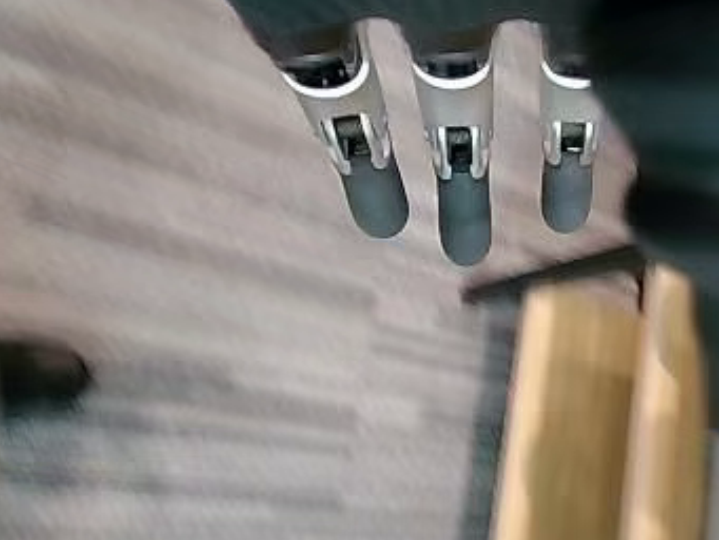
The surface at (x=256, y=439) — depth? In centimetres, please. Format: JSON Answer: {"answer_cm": 60.7}
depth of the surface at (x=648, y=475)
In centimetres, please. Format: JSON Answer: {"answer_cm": 44.2}
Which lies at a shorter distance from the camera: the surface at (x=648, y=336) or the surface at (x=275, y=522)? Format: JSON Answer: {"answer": "surface at (x=648, y=336)"}
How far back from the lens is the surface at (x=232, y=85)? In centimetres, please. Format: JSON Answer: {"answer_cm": 65.1}
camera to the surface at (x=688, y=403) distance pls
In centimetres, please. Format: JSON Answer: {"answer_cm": 44.9}
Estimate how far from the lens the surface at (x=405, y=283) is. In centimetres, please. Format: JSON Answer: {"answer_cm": 69.4}
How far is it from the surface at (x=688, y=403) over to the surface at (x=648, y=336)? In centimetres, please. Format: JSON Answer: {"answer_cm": 6.4}
